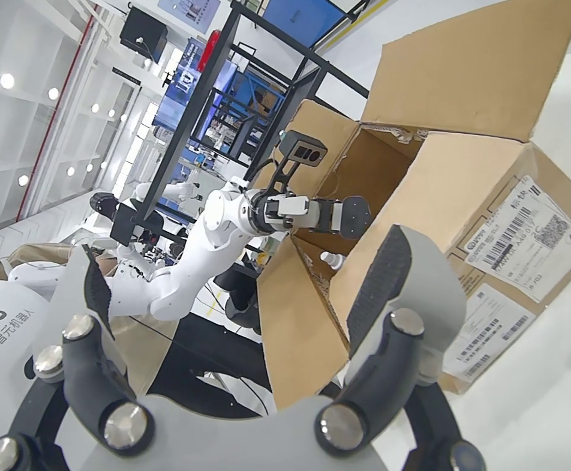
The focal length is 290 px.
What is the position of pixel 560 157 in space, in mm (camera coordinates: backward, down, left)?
(-362, -92, -331)

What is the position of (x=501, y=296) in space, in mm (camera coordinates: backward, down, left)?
(-306, 59, -209)

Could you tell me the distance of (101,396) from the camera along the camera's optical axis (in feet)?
0.206

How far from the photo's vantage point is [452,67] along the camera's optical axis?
0.309m

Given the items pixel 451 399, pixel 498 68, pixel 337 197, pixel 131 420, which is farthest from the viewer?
pixel 337 197

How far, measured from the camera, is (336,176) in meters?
0.544

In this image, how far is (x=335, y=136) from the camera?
1.735 ft

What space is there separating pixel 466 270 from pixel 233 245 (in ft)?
1.204

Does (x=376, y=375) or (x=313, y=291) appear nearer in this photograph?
(x=376, y=375)

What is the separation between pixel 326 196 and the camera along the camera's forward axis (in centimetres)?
55.9

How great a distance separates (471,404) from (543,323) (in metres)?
0.118

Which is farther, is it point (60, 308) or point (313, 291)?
point (313, 291)

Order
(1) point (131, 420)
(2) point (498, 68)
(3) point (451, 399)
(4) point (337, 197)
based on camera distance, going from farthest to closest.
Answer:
(4) point (337, 197)
(3) point (451, 399)
(2) point (498, 68)
(1) point (131, 420)

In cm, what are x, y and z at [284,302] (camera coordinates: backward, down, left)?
(-45.6, 10.4, 0.4)

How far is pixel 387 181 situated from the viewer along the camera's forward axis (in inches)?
22.21

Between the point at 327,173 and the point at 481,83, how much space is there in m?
0.291

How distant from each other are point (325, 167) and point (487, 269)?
31.9cm

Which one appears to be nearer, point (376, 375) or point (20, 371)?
point (376, 375)

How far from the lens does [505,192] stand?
0.250m

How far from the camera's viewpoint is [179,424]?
0.204 feet

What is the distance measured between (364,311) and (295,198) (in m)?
0.324

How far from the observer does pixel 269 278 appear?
21.19 inches

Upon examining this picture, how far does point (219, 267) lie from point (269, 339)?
0.197 metres
